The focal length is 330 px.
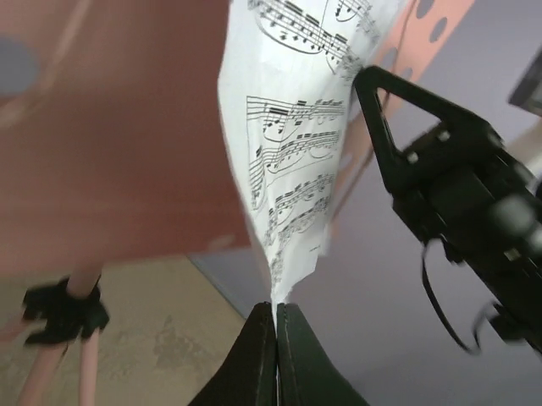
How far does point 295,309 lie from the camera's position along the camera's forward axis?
84 millimetres

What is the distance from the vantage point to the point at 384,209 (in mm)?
677

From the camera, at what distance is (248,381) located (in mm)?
54

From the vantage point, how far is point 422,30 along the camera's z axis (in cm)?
25.5

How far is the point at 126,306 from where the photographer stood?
629mm

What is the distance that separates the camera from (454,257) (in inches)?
8.82

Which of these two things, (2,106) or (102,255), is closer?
(2,106)

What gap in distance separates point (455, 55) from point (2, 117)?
0.68m

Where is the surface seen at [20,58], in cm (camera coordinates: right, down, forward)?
(-8.2, -4.7, 10.7)

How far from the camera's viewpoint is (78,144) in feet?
0.45

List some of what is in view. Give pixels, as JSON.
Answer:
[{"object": "paper", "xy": [296, 144]}]

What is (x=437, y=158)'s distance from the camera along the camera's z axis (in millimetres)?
191

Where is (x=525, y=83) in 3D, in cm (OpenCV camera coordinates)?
(15.4, -7.4, 19.9)

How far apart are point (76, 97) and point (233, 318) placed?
2.309 feet

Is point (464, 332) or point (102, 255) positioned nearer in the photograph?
point (102, 255)

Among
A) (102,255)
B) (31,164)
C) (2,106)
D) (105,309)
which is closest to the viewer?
(2,106)

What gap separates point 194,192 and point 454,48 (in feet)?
1.98
